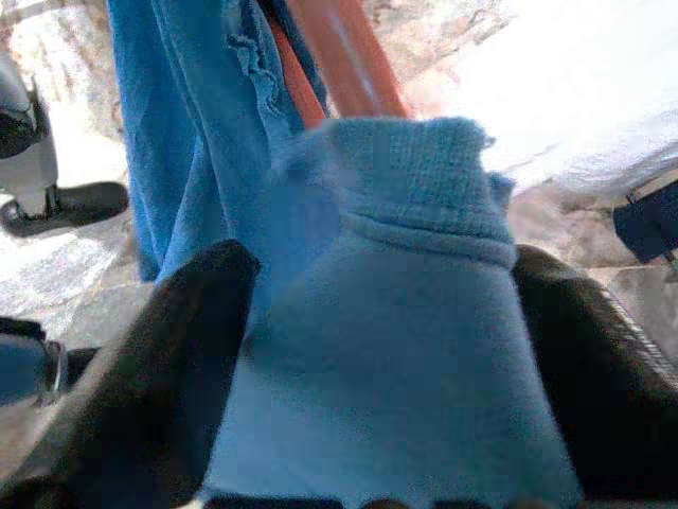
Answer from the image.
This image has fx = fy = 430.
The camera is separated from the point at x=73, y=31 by 0.799 m.
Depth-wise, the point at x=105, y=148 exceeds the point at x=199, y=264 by 0.678 m.
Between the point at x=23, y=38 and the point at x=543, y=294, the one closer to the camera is the point at x=543, y=294.
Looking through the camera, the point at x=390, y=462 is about 0.068 m away.
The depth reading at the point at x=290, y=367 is 0.078 m.
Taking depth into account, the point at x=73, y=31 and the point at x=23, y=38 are 0.081 m apart.
